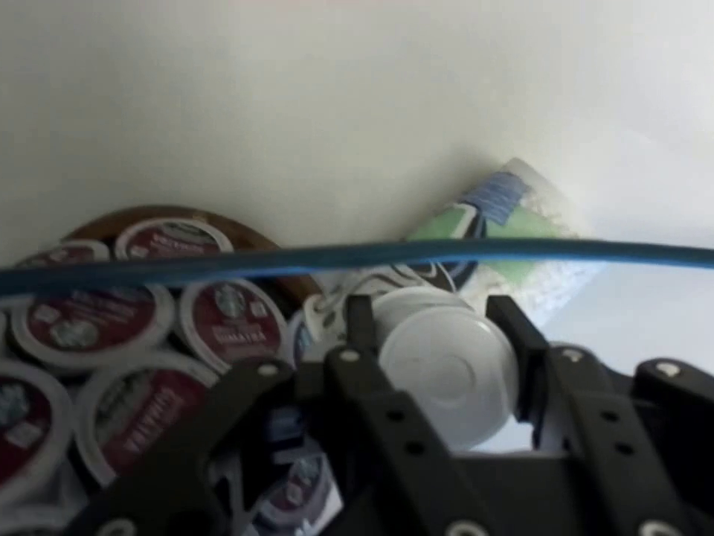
Query: Depth estimate for the coffee capsule located at (450, 372), please.
A: 14.4cm
B: 7.2cm
Result: A: 14.4cm
Query: What's the camera's distance to point (561, 48)?
A: 24.3cm
B: 38.5cm
Result: A: 24.3cm
Query: How far is point (91, 471) from where the picture was taken?
A: 14.0cm
B: 28.2cm
Result: A: 14.0cm
Query: Out of point (317, 101) and point (14, 498), which one is the farther away?
A: point (14, 498)
B: point (317, 101)
Result: B: point (317, 101)
Query: Is point (598, 429) further back in the scene than point (522, 58)?
A: No
B: Yes
Result: A: No
Query: If I'm looking through this camera, how far away is point (486, 139)?
A: 25.9cm
B: 15.1cm
Result: A: 25.9cm
Query: How much is the distance from the coffee capsule located at (450, 372) to point (14, 498)?
A: 11.2cm
B: 5.3cm
Result: A: 11.2cm
